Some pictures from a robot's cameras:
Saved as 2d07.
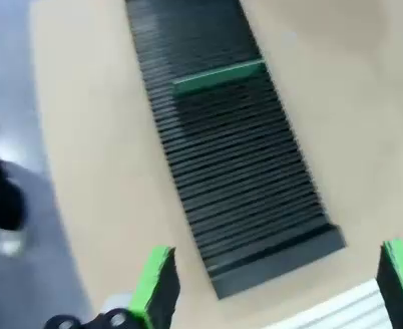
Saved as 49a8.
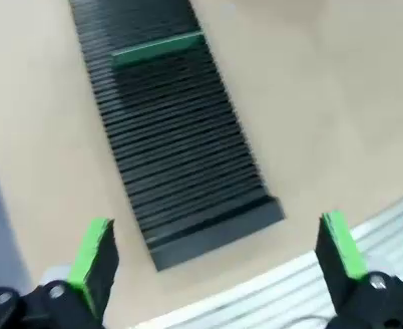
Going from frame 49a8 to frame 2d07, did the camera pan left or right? left
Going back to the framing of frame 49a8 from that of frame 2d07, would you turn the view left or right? right
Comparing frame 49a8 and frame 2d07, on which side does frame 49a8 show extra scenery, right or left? right
